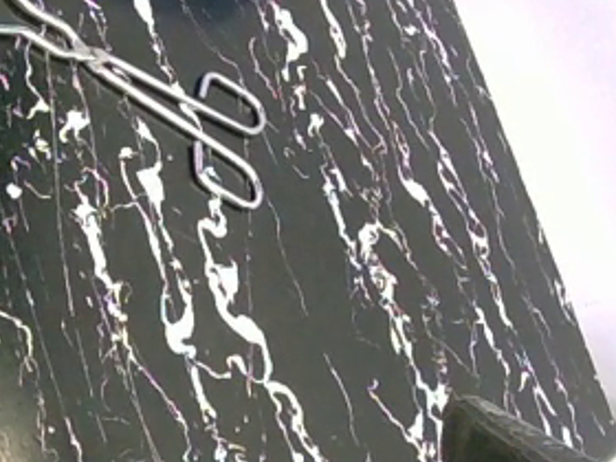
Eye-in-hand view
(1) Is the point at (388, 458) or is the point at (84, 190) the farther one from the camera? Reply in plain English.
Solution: In terms of distance to the camera, between the point at (388, 458) and the point at (84, 190) the larger belongs to the point at (388, 458).
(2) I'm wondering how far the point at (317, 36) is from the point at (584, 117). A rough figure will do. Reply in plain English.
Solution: Between the point at (584, 117) and the point at (317, 36), the distance is 310mm.
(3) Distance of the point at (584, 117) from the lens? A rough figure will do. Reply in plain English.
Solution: In camera coordinates, the point at (584, 117) has a depth of 790mm.
